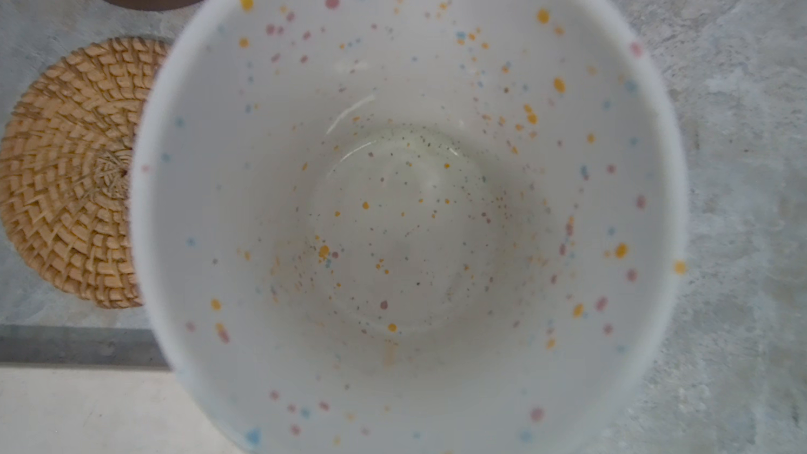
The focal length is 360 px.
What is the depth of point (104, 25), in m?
0.164
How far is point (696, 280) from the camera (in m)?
0.161
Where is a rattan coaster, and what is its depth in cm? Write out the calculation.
Pixel: (65, 157)
Edges: (63, 290), (88, 46)
Apparent size = sqrt((88 - 63)^2 + (290 - 46)^2) = 245 px
Actual size: about 9.8 cm
Distance = focal length * actual size / apparent size = 360 * 9.8 / 245 = 14.4 cm
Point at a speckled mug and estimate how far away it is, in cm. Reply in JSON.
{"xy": [411, 179], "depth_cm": 14.3}
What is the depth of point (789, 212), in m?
0.164
